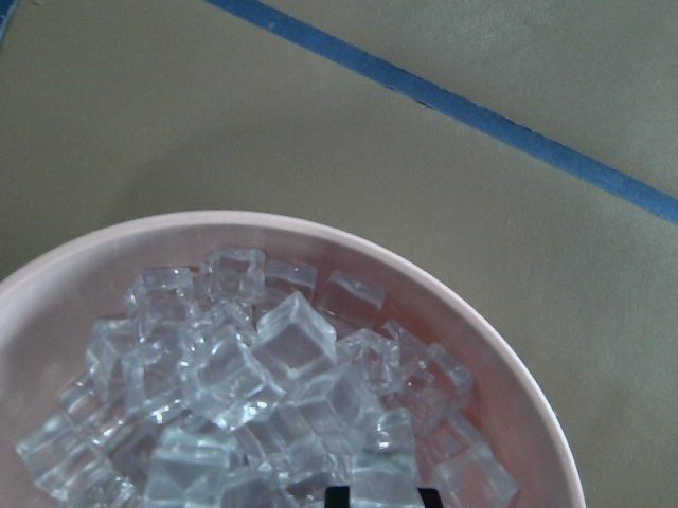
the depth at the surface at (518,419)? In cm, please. 14.9cm.
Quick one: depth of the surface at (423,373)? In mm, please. 181mm.
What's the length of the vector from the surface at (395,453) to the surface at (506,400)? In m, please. 0.039m.
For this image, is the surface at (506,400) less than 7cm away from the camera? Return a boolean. False
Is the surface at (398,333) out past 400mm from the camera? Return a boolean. False
